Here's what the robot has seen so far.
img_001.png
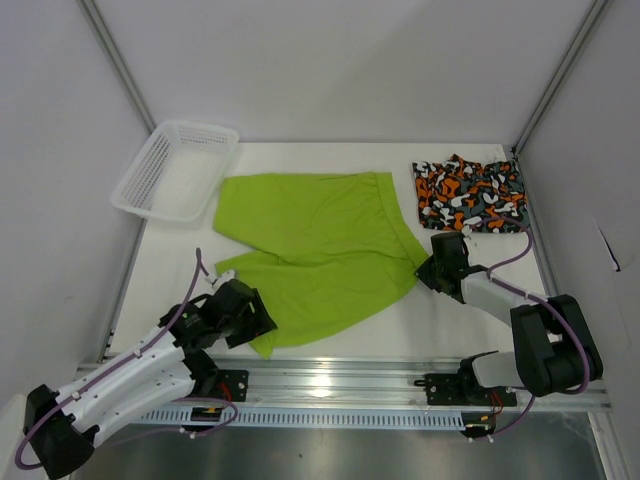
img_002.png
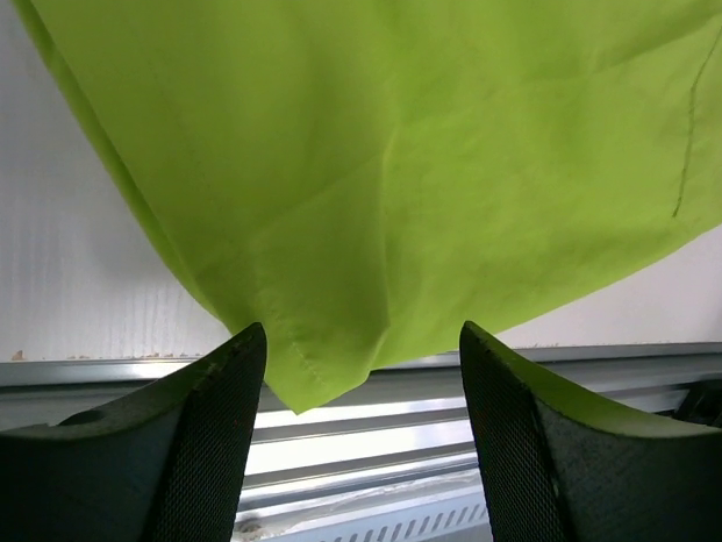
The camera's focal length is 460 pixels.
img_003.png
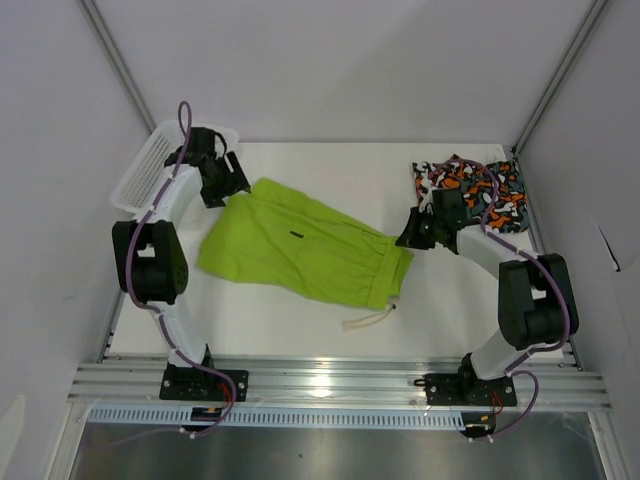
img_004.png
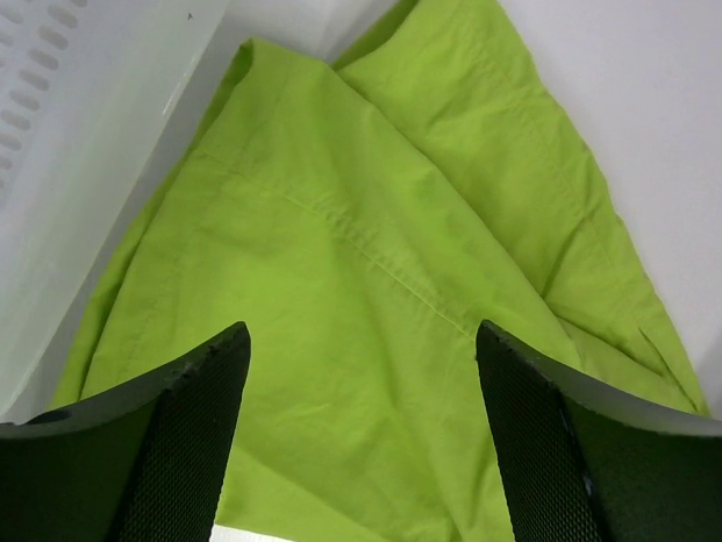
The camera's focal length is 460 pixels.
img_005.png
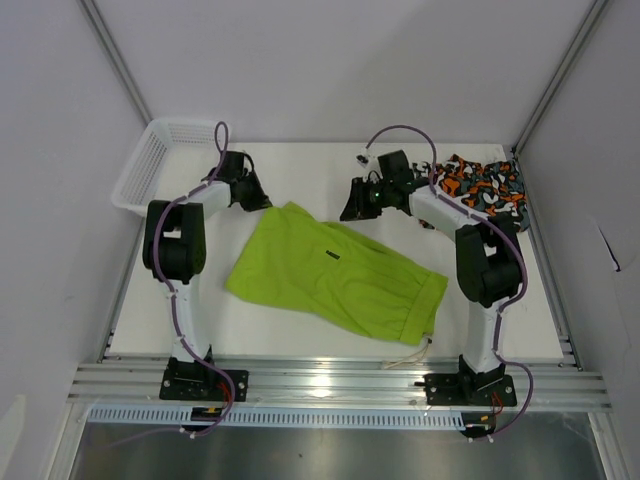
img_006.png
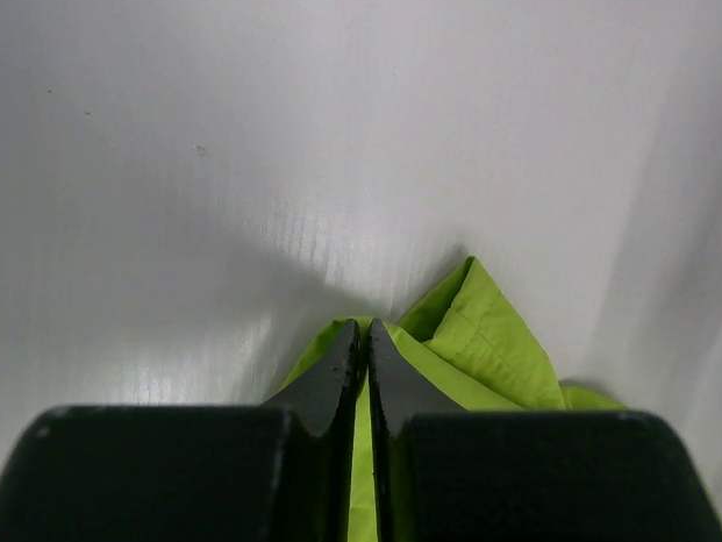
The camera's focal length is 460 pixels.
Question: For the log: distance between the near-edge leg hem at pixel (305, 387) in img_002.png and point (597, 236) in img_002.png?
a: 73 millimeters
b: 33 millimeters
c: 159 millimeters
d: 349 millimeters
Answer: c

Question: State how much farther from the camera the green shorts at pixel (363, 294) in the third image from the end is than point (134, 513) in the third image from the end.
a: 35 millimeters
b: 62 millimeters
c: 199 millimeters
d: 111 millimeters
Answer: c

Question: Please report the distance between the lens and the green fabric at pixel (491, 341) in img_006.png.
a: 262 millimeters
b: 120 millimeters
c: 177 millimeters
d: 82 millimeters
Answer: c

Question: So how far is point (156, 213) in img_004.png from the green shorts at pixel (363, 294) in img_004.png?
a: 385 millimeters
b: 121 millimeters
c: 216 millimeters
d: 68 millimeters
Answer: b

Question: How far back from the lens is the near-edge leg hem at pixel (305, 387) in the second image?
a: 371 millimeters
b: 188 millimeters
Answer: b

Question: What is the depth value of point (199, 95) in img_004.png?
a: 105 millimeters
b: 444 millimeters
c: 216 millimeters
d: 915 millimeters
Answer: c

